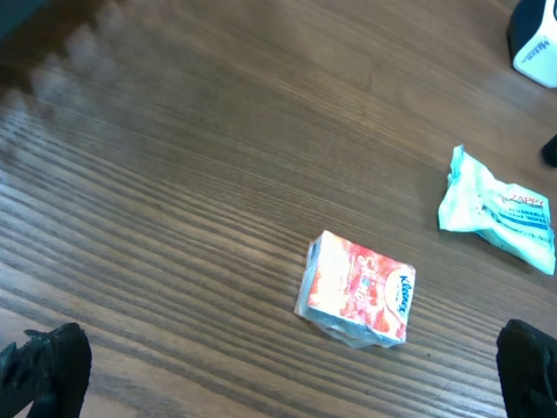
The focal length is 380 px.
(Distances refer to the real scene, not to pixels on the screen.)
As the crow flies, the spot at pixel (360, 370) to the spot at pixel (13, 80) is 29.4 centimetres.
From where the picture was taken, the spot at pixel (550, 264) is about 31.6 centimetres away.
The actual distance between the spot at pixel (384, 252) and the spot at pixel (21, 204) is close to 24.2 centimetres.
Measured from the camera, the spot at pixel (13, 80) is 25.2 centimetres away.
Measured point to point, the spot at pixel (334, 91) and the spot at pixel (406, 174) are 10.2 centimetres apart.
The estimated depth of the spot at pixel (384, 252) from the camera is 29.1 centimetres.
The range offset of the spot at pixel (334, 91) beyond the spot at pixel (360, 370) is 10.2 centimetres.
